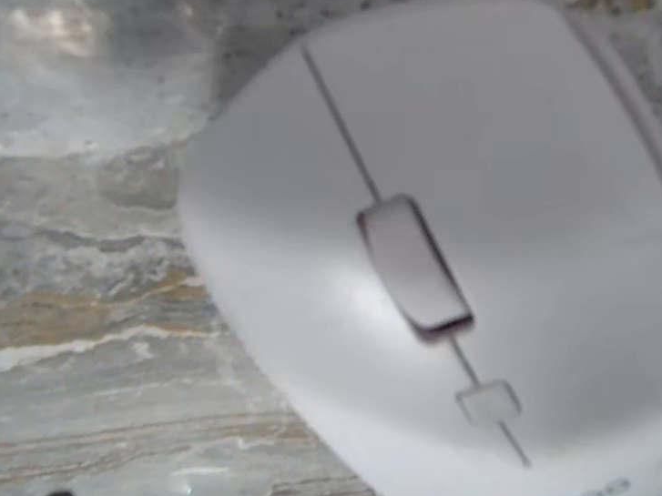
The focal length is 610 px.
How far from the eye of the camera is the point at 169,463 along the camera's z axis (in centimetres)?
15.2

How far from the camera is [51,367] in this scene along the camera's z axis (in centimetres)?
12.4

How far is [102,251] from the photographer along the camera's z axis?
101mm

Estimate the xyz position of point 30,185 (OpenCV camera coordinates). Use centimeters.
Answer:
(-4.3, -0.9, 9.1)

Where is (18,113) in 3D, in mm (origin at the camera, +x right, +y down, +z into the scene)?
(-40, -17, 82)

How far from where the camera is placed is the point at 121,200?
0.092m

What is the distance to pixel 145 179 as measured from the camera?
0.089 m

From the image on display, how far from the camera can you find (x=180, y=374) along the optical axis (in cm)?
12.6

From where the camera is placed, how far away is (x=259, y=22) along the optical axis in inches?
2.80

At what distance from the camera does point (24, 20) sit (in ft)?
0.237

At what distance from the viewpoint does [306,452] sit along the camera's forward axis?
14.8cm

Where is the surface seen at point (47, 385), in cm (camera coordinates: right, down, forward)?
(-5.5, 2.4, 12.9)
